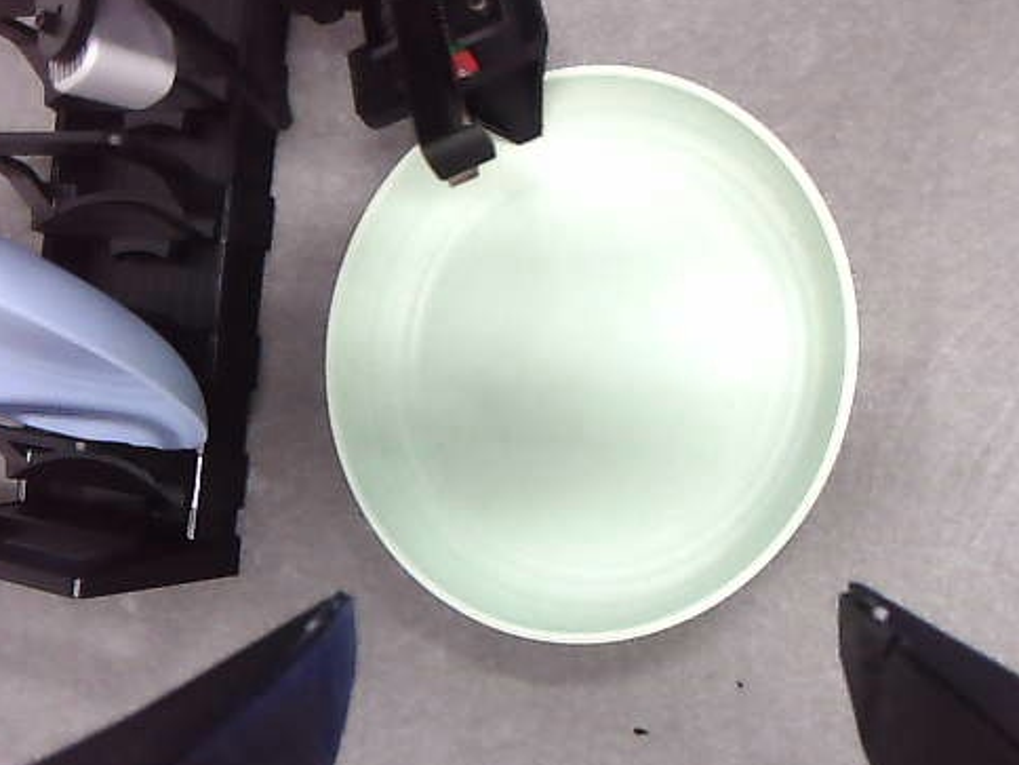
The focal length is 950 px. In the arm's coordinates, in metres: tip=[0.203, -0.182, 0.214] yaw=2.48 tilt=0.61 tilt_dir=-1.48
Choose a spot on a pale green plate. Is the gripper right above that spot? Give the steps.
Pale green plate: at (594, 342)
Spot straight below the gripper: (868, 545)
Gap right in the image ~ -0.095 m
Gap up in the image ~ 0.074 m
Image right, in the arm's axes = (cos(yaw), sin(yaw)) = (cos(2.48), sin(2.48)) = (-0.789, 0.614)
Image up, in the arm's axes = (-sin(yaw), cos(yaw)) = (-0.614, -0.789)
Move = gap right * image right + gap up * image up = -0.095 * (-0.789, 0.614) + 0.074 * (-0.614, -0.789) = (0.030, -0.117) m
Goal = tip + move = (0.203, -0.182) + (0.030, -0.117) = (0.233, -0.299) m
Length of the move = sqrt(0.030**2 + (-0.117)**2) = 0.121 m
Lined up (within 0.02 m)? 0.121 >= 0.02, so no
